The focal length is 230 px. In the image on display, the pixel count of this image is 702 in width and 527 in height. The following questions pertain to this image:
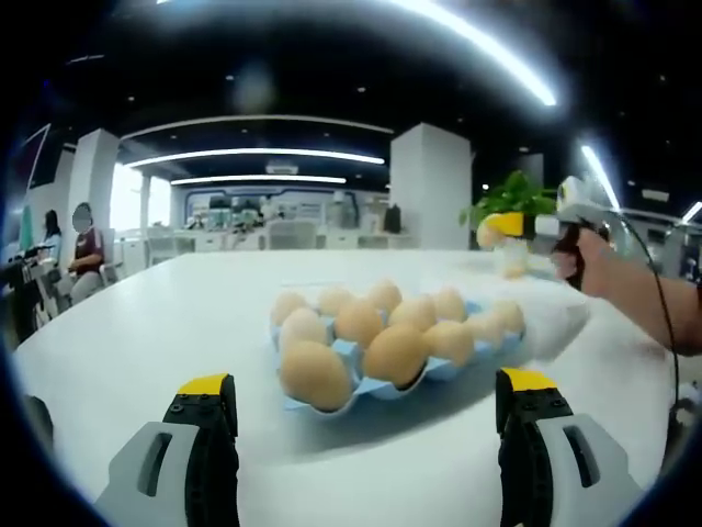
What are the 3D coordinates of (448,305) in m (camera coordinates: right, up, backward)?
(0.080, -0.036, -0.205)

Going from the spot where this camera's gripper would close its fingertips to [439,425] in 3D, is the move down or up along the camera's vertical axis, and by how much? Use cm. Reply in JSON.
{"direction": "down", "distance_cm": 5.5}

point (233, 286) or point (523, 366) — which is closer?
point (523, 366)

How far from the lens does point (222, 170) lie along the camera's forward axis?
472.7 cm

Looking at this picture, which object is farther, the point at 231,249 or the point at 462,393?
the point at 231,249

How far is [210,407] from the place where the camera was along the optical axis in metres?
0.069

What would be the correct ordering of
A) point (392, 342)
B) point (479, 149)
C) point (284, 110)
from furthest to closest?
point (479, 149) → point (284, 110) → point (392, 342)

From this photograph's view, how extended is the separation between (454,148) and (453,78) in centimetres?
137.4

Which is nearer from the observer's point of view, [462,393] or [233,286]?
[462,393]

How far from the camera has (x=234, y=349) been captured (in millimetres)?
202

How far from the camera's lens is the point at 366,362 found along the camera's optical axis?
13.8cm

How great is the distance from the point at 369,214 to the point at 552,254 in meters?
3.602

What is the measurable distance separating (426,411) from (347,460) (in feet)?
0.223

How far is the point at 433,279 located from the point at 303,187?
5.748 metres

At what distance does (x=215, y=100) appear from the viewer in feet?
7.095

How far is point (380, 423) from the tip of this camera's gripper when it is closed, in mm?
55

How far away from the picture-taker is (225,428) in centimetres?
6.5

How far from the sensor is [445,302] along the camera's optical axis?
20.8 centimetres

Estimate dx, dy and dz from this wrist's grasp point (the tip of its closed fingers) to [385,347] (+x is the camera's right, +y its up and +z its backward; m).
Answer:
(0.017, 0.001, -0.013)

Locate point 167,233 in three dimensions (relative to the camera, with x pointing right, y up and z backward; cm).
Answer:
(-225.3, 38.8, -197.6)

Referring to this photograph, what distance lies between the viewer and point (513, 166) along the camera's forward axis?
1.953 metres

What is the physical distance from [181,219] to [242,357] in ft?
22.555

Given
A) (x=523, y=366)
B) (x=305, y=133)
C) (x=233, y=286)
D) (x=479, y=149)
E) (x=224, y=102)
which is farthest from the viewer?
(x=305, y=133)

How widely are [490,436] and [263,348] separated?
215mm

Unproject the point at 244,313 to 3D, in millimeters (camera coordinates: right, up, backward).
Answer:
(-167, -66, -296)

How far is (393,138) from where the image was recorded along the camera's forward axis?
3986 mm

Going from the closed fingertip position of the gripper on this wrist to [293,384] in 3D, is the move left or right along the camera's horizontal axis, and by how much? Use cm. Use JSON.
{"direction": "left", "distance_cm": 3.5}
